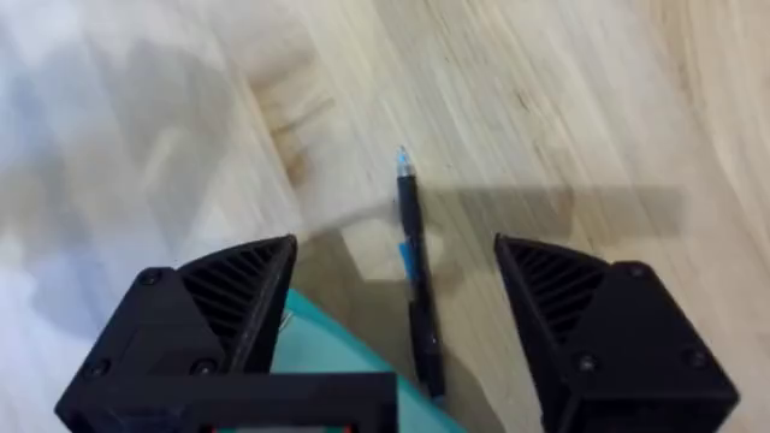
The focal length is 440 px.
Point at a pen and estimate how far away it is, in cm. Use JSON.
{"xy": [424, 330], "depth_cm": 25.3}
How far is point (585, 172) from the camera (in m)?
0.250
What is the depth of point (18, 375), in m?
0.296
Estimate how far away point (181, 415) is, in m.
0.109
